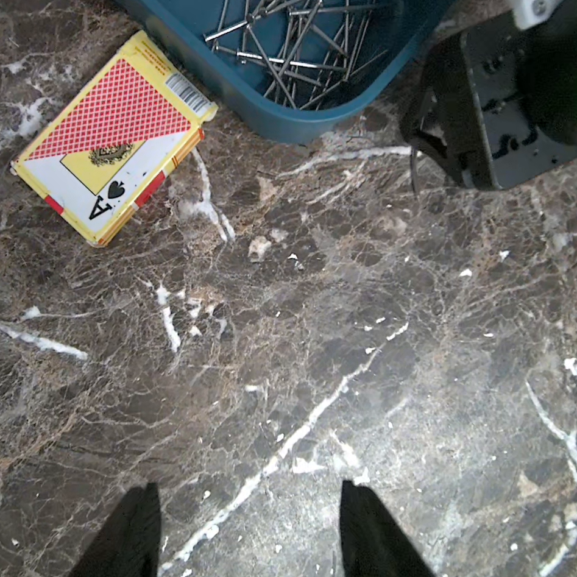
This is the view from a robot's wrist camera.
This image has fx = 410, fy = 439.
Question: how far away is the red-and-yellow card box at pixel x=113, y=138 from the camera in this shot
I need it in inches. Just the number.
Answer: 9.6

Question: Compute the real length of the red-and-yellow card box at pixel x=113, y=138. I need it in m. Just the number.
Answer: 0.107

